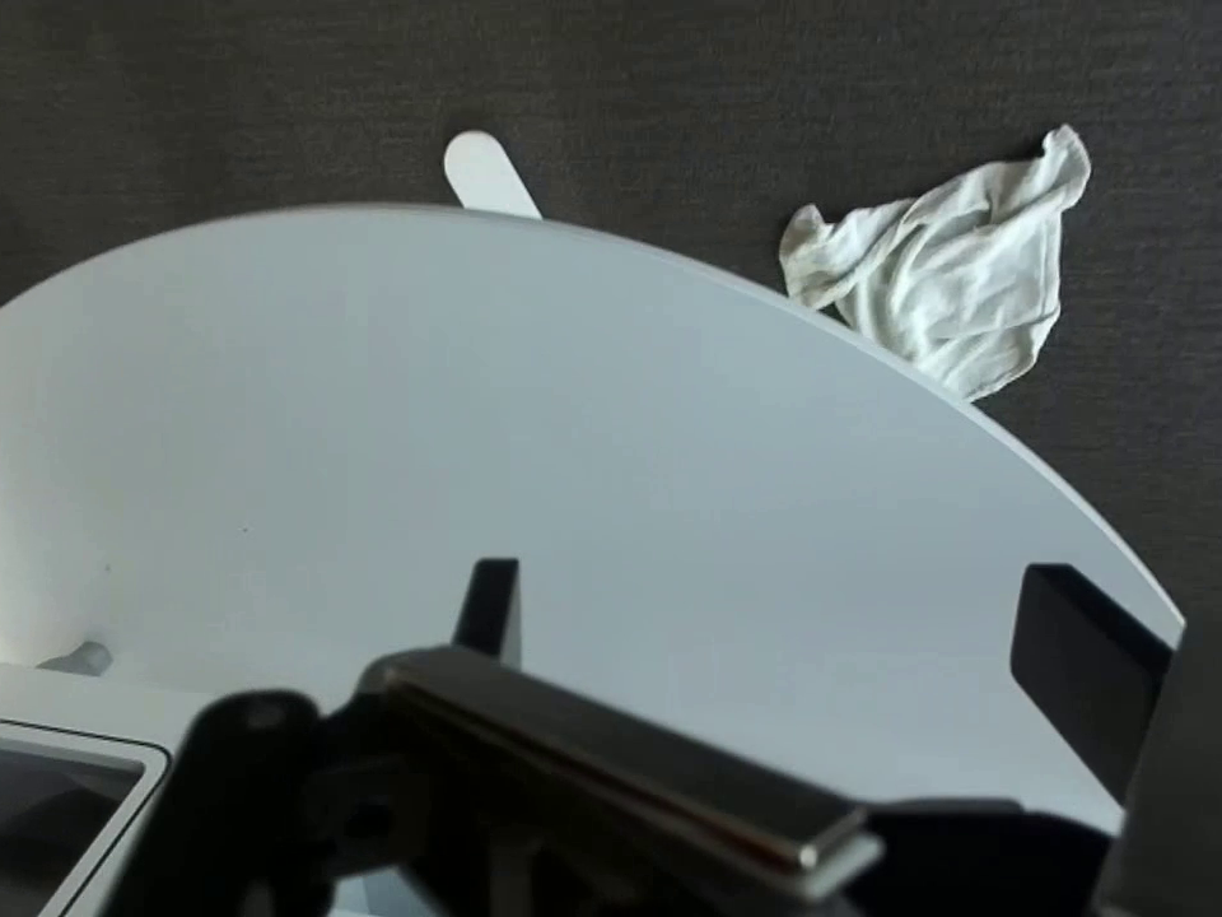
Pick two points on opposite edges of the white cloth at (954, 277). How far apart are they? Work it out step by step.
Real span ≈ 26.0 cm
Edges: (928, 192), (990, 392)
Span in the image = √((990 - 928)² + (392 - 192)²) = 209 px
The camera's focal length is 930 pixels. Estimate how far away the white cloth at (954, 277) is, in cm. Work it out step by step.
Distance = focal length · real span / span in the image = 930 · 26.0 / 209 = 115.7 cm
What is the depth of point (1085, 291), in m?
1.09
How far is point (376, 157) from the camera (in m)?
1.22
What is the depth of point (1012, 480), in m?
0.42
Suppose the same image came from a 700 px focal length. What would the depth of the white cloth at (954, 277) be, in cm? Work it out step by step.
Distance = focal length · real span / span in the image = 700 · 26.0 / 209 = 87.1 cm
